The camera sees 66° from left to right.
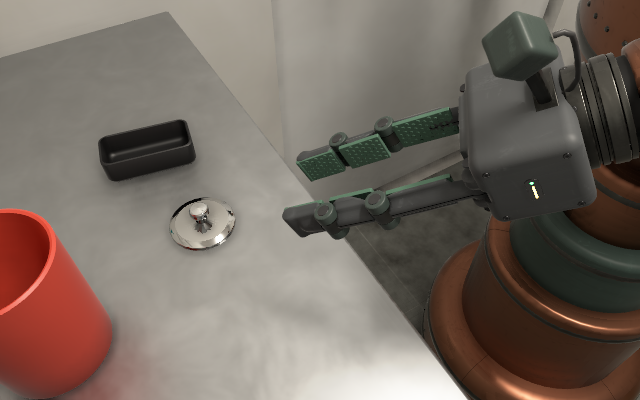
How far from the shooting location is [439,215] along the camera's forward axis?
1.646 m

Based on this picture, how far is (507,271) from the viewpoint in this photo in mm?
959

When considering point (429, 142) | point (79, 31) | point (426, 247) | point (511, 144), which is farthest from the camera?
point (429, 142)

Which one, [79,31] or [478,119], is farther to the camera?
[79,31]

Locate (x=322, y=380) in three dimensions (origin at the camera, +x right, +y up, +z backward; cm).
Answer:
(0.2, -14.9, -40.9)

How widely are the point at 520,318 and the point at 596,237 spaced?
0.739 ft

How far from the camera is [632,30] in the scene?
0.547m

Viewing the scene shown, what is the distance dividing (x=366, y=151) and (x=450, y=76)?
4.027ft

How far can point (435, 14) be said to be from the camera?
4.237 ft

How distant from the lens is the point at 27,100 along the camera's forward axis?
0.652m

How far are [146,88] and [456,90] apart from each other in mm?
1140

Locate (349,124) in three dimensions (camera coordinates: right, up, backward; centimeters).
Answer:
(8.4, 21.4, -140.5)

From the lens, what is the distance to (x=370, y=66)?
4.243 ft

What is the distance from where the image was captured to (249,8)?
0.954 m

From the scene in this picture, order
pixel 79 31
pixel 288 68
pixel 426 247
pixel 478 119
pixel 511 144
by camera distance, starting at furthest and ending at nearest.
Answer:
pixel 426 247, pixel 288 68, pixel 79 31, pixel 478 119, pixel 511 144

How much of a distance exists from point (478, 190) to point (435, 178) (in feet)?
0.091

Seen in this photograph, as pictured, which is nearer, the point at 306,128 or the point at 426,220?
the point at 306,128

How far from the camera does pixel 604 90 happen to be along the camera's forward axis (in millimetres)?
264

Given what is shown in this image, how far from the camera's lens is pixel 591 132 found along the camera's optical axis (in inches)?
10.59

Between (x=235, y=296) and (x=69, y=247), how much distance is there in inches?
7.17

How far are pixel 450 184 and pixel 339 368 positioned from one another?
0.644 feet

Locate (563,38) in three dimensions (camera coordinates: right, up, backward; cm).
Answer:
(79.7, 52.9, -162.2)

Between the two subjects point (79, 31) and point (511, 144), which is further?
point (79, 31)
